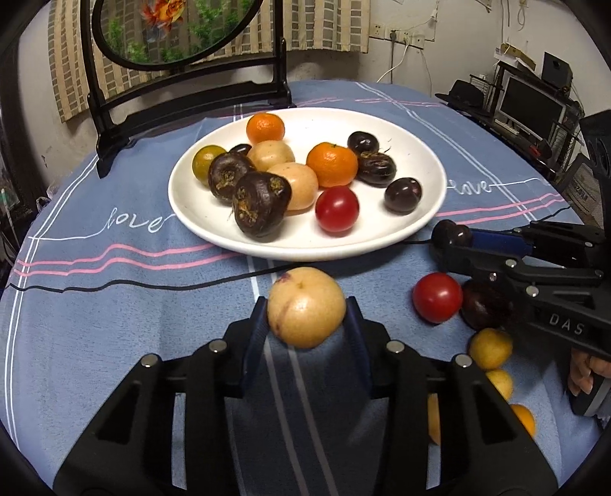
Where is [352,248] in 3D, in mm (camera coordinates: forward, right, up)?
(122, 25, -4)

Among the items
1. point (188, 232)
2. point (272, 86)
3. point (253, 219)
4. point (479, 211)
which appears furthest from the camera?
point (272, 86)

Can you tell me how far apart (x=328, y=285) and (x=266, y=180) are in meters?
0.076

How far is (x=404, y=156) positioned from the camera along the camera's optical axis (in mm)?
231

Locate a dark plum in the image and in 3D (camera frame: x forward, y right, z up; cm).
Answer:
(451, 234), at (13.5, 9.7, 0.5)

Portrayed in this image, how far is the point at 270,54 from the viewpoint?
755mm

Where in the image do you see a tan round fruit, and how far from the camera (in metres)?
(305, 307), 0.105 metres

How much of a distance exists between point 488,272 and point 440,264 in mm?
55

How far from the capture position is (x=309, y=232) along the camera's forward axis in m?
0.168

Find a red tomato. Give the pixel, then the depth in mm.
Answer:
(437, 297), 115 mm

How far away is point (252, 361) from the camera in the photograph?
8.0 centimetres

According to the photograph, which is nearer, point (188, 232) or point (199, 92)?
point (188, 232)

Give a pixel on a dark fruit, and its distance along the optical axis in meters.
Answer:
(482,308), 0.110 meters

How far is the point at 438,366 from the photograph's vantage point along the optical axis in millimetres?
67

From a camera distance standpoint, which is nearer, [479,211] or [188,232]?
[188,232]

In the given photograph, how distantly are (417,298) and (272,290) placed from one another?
0.084 metres

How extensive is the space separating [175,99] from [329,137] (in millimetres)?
286

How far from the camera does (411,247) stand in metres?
0.167

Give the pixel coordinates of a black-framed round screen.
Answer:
(183, 42)

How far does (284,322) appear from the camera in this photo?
0.105 m

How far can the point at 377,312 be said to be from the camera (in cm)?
13.4

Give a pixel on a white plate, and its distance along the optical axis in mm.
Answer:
[393,140], 247 mm

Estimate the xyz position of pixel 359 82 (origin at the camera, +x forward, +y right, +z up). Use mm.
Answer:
(493, 141, 410)
